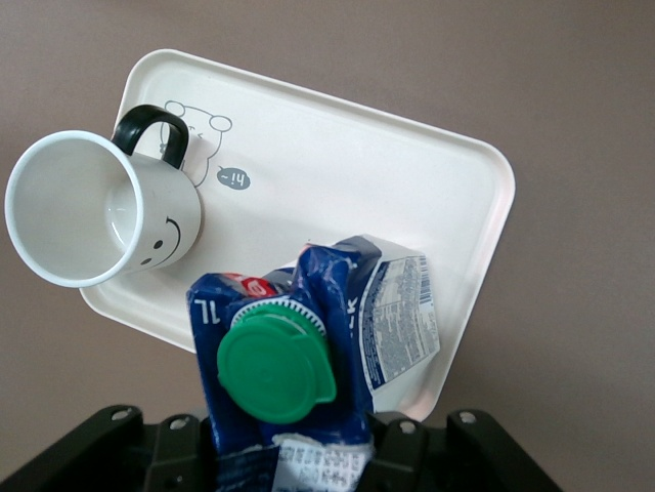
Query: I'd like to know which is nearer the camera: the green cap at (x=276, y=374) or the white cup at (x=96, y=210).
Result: the green cap
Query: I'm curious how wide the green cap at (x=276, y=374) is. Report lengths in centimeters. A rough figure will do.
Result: 3 cm
